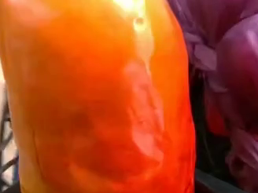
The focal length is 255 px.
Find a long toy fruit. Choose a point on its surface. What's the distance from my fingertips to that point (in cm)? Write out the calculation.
Where the fingertips would meet: at (118, 176), depth ≈ 10.9 cm
Long toy fruit: at (100, 126), depth ≈ 6.1 cm
Ahead = object depth - fingertip depth = 6.1 - 10.9 = -4.8 cm
Right of the fingertips ≈ -0.9 cm
Down from the fingertips ≈ -2.0 cm
Total distance = √(ahead² + right² + down²) = √((-4.8)² + (-0.9)² + (-2.0)²) = 5.3 cm
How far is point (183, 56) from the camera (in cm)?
7.0
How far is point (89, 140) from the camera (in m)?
0.062
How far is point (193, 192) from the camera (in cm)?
7.9
